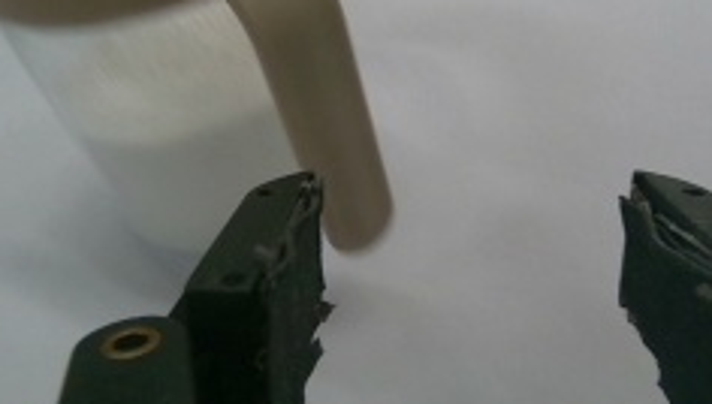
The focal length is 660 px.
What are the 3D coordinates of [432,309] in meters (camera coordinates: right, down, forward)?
(0.020, 0.027, 0.165)

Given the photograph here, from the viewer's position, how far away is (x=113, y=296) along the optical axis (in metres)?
0.19

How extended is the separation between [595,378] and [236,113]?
0.10m

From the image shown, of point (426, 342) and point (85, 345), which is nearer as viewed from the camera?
point (85, 345)

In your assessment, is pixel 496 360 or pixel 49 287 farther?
pixel 49 287

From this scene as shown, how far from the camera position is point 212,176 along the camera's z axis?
166mm

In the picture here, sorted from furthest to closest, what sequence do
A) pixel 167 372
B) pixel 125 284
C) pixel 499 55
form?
pixel 499 55 → pixel 125 284 → pixel 167 372

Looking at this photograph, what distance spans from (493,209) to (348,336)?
0.05m

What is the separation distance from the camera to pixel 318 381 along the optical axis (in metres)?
0.16

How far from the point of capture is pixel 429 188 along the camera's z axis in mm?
194

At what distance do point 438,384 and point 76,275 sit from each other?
0.11m

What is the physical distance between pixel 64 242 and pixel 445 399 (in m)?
0.13

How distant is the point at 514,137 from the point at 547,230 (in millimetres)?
39

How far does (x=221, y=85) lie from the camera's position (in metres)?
0.15

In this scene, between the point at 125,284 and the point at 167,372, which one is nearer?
the point at 167,372

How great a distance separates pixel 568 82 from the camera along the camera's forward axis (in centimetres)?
21.6

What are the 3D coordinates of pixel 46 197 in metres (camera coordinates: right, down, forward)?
(-0.101, -0.002, 0.225)

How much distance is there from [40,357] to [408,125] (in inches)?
4.91

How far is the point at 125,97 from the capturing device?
0.15 metres

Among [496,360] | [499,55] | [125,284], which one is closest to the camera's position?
[496,360]

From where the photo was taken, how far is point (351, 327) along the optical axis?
166mm

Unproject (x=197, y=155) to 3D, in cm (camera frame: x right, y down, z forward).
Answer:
(-3.7, -1.1, 16.0)

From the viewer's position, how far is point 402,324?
0.16 meters
